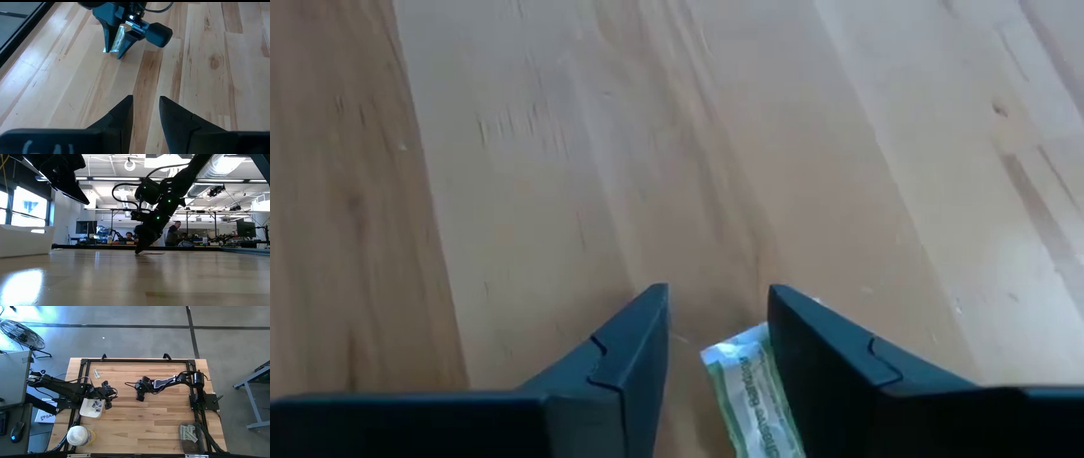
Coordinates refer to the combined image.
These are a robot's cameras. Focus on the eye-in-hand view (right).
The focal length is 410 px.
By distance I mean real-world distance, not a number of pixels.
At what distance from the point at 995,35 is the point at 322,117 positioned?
189mm

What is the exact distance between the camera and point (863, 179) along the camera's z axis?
0.113 meters

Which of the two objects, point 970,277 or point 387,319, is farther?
point 970,277

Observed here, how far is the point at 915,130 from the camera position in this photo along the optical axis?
11.9 centimetres

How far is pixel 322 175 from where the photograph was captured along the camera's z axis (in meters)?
0.087

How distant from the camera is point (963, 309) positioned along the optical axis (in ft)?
0.367

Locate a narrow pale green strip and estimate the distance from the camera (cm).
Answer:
(747,390), 9.7 cm

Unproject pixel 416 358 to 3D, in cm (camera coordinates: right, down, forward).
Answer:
(-5.6, 2.7, 8.5)

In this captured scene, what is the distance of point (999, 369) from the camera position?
111 millimetres

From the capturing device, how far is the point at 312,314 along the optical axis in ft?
0.268

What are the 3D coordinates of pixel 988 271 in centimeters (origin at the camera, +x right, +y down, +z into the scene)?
(8.6, 1.2, 11.6)

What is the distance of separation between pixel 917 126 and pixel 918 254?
3.8 cm

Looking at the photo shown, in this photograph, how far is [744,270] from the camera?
0.102 meters

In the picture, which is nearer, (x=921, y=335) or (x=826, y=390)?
(x=826, y=390)

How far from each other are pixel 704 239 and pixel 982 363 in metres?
0.083

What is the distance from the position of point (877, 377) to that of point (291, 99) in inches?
5.00

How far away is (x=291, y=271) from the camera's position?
82mm

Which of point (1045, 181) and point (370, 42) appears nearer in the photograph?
point (370, 42)
